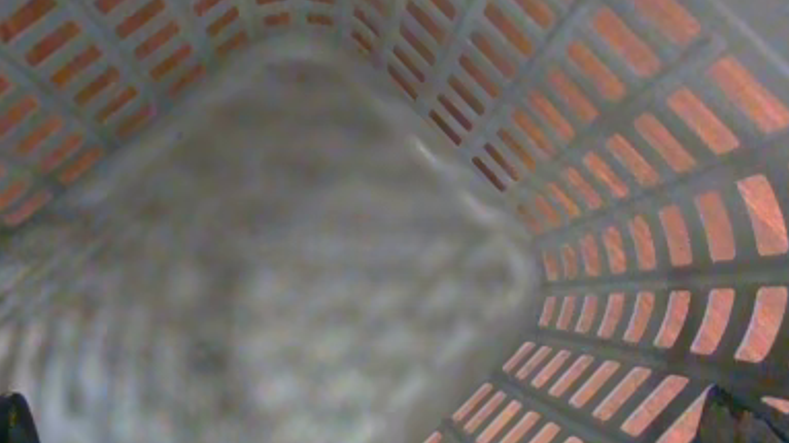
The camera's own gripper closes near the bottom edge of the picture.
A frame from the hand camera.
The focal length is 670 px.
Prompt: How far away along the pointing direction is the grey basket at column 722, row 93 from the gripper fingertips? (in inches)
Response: 4 in

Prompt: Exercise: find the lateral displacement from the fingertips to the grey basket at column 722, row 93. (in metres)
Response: 0.10 m right

